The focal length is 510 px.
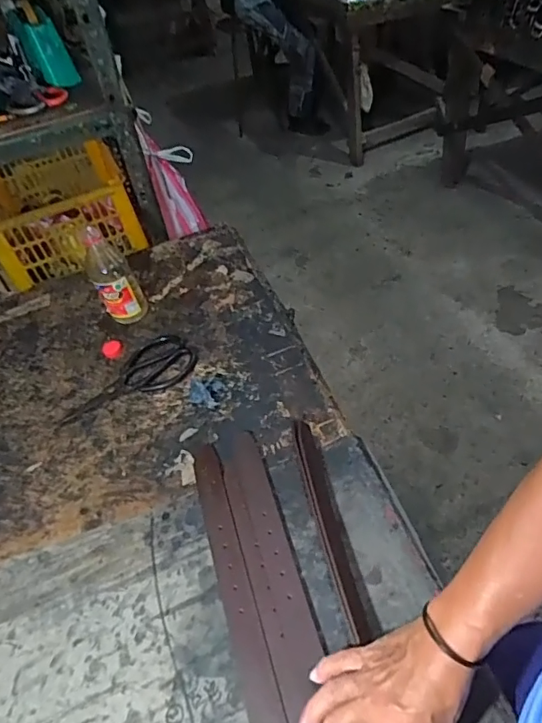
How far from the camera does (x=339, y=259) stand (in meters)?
2.23

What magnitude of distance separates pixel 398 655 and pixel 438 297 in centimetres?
180.8

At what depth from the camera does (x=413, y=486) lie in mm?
1464

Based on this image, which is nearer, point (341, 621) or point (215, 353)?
point (341, 621)

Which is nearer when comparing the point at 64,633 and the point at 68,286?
the point at 64,633

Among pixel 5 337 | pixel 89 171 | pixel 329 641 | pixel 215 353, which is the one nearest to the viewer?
pixel 329 641

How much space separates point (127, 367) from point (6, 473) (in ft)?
0.71

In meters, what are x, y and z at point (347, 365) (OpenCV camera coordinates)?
(0.287, 0.016, 1.854)

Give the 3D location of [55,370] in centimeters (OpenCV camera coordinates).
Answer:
(-34.8, 1.5, 86.6)

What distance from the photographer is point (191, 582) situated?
58.2 cm

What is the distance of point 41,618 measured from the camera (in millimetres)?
590

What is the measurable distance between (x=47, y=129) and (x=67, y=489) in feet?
1.89

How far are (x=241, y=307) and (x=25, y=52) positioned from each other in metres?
0.60

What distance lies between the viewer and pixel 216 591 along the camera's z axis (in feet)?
1.86

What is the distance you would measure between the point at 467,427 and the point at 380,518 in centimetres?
112.2

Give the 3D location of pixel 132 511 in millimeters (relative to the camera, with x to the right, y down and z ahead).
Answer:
(-172, 189, 662)

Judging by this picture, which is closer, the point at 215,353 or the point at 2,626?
the point at 2,626

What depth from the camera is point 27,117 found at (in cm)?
86.6

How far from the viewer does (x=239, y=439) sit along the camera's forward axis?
705 millimetres

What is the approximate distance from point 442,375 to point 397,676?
4.753 feet

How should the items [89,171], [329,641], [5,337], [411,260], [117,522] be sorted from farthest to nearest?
1. [411,260]
2. [89,171]
3. [5,337]
4. [117,522]
5. [329,641]

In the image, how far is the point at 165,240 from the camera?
3.527ft

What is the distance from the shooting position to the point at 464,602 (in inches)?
15.55
